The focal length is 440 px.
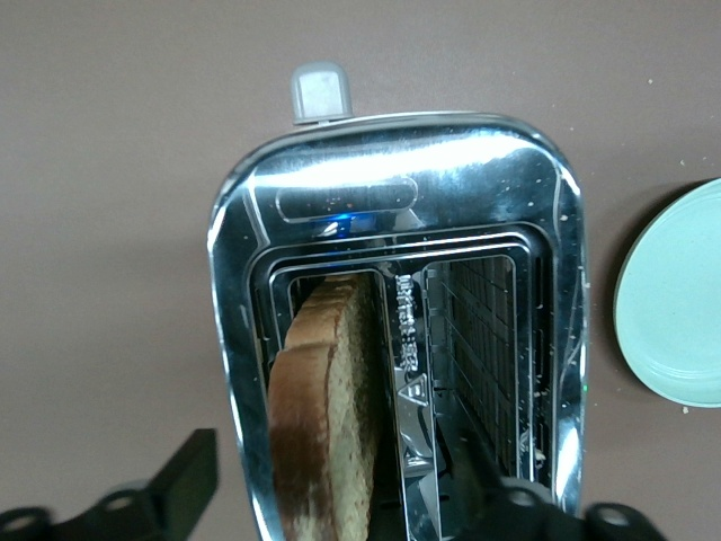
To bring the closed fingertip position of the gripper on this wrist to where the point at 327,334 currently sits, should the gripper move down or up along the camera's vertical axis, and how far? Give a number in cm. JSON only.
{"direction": "up", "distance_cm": 4.1}

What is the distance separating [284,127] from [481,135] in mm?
206

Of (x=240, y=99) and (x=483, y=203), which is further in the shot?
(x=240, y=99)

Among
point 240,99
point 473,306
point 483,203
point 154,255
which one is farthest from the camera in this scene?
point 154,255

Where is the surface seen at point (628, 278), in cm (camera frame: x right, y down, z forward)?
(21.6, 0.3, 35.5)

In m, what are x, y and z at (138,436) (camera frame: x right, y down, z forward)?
(-0.198, 0.141, 0.378)

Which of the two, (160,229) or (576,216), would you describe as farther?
(160,229)

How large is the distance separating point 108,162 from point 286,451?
0.960ft

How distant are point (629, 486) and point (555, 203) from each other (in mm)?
389

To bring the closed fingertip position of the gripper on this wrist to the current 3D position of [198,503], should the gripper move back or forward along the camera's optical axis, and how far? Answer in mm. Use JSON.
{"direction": "back", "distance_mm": 27}

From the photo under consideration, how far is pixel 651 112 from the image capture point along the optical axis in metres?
0.339

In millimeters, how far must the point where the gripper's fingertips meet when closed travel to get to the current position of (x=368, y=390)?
42

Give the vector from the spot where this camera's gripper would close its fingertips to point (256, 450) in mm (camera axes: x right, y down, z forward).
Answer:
(-34, 10, 14)

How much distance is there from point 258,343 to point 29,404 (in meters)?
0.321

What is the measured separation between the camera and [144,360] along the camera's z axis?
36.3cm

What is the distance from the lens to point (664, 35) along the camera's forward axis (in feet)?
1.072

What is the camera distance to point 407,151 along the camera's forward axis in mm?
159

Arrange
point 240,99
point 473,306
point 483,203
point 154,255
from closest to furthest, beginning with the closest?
point 483,203, point 473,306, point 240,99, point 154,255

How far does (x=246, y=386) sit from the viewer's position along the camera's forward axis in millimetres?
175

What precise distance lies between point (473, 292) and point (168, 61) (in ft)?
0.892

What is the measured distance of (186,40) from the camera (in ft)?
1.019

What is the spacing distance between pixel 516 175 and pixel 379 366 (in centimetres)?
9.7

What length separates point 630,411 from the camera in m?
0.400

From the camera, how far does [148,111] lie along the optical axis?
0.320 m

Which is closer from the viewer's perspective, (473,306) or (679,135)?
(473,306)

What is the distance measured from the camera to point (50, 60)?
0.309m

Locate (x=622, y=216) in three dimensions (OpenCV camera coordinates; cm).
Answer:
(21.3, -4.8, 35.7)
